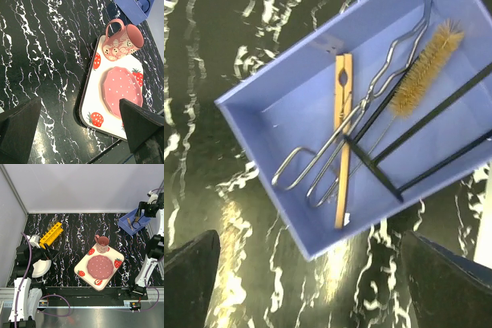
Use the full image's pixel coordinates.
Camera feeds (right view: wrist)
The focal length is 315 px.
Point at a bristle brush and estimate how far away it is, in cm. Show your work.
Position in the image: (423, 68)
Edge pixels: (414, 62), (437, 77)
Size in the image = sqrt((437 - 414)^2 + (77 - 62)^2) = 27 px
Actual size ≈ 2.5 cm
Distance from the camera = focal length * actual size / size in the image = 315 * 2.5 / 27 = 29.2 cm
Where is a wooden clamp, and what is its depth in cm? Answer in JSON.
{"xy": [342, 184], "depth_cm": 32.4}
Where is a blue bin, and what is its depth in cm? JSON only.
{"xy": [390, 120], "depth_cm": 32.3}
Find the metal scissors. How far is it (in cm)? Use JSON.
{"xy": [374, 80], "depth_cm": 32.0}
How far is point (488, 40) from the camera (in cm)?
25.4
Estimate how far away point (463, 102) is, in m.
0.308
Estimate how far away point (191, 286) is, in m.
0.113
